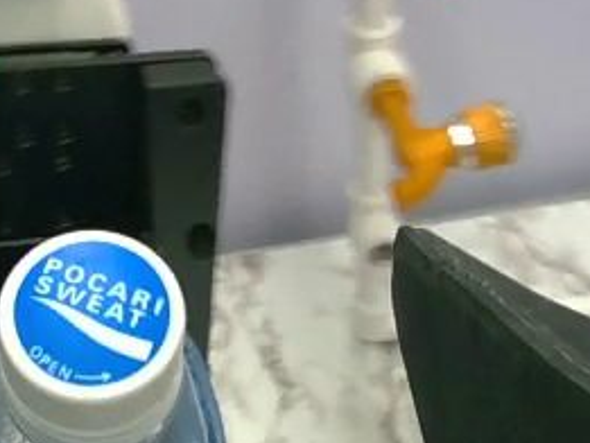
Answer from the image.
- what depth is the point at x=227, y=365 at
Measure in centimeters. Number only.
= 79.9
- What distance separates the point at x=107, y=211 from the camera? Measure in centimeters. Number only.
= 23.4
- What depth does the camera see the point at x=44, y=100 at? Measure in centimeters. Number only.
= 21.2
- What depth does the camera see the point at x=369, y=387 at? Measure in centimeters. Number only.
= 78.2
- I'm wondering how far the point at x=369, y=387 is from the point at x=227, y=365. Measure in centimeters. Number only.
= 12.4
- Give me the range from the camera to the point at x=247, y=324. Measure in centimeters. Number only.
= 83.1
